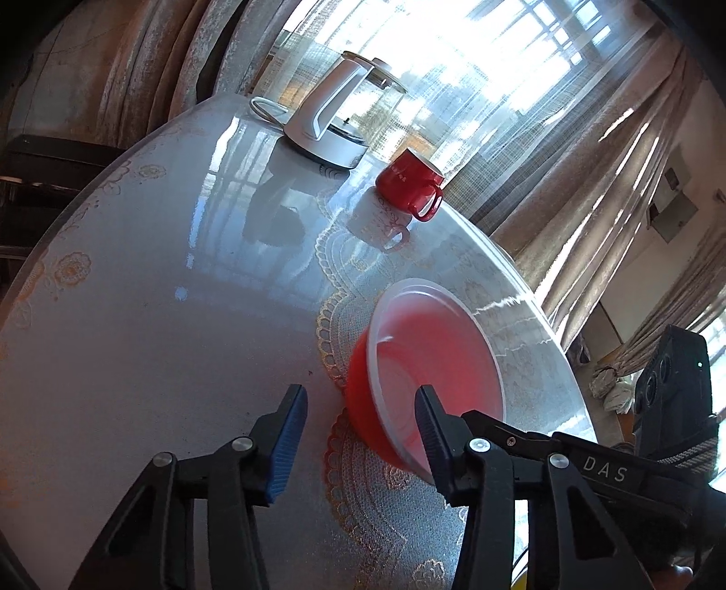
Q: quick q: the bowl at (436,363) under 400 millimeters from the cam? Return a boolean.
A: true
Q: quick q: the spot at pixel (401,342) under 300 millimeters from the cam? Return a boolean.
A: true
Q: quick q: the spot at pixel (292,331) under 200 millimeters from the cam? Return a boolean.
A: true
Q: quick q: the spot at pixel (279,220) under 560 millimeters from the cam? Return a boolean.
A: true
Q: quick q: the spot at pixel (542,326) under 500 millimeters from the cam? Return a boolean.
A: false
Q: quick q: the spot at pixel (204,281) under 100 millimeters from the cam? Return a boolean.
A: false
